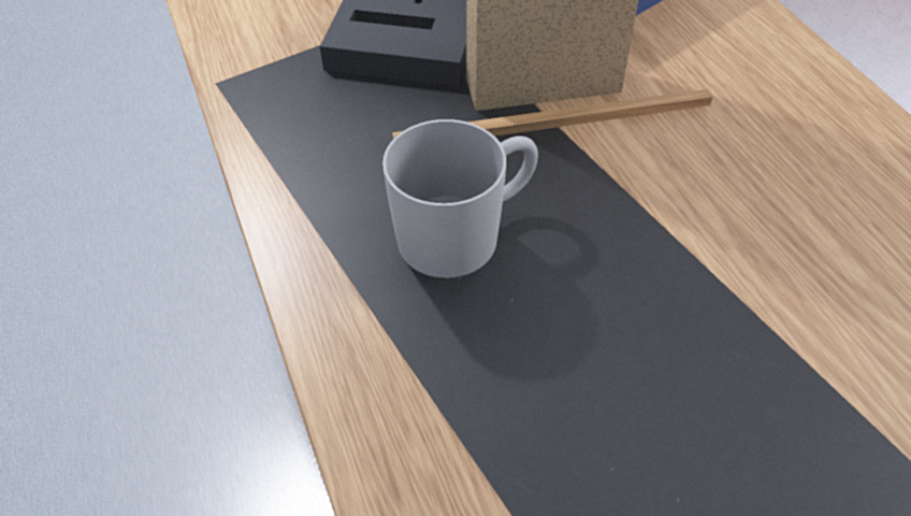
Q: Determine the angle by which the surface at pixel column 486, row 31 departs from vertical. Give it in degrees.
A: 0°
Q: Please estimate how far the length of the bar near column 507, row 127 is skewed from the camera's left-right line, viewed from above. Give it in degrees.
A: 11°
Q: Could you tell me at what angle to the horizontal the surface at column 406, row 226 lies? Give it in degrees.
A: 87°
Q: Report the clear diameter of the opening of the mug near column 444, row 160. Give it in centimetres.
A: 8.1 cm
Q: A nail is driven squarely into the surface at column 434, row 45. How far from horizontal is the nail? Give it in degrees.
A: 90°
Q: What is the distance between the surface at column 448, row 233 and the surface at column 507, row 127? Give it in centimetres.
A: 17.1 cm
